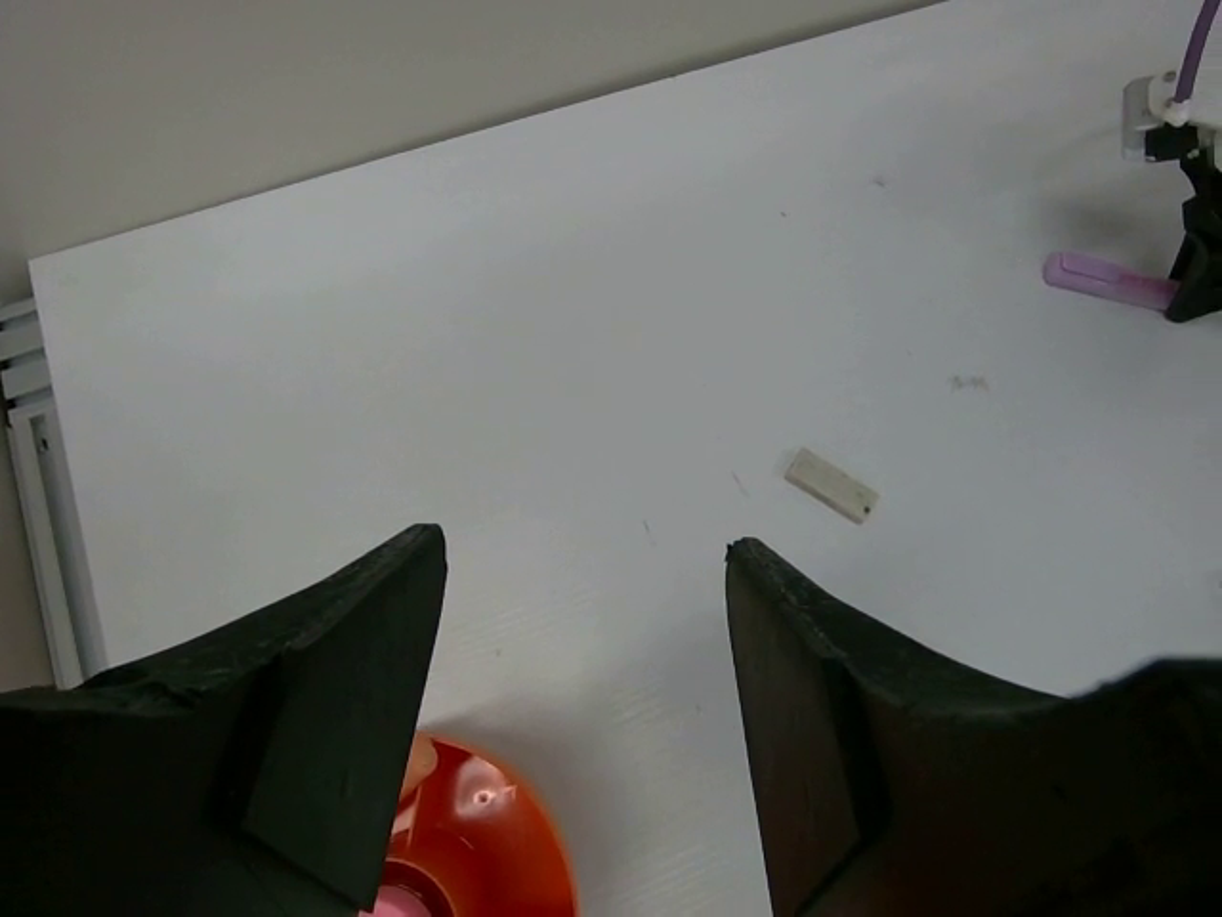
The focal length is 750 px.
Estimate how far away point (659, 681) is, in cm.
41.9
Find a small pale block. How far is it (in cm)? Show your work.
Position in the image: (808, 472)
Opposite edges: (793, 462), (871, 511)
Span in pixels = sqrt((871 - 793)^2 + (511 - 462)^2) = 92 px
True span ≈ 5.4 cm
Depth = focal length * true span / span in pixels = 750 * 5.4 / 92 = 44.0 cm
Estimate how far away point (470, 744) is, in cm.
40.1
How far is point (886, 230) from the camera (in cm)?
53.6
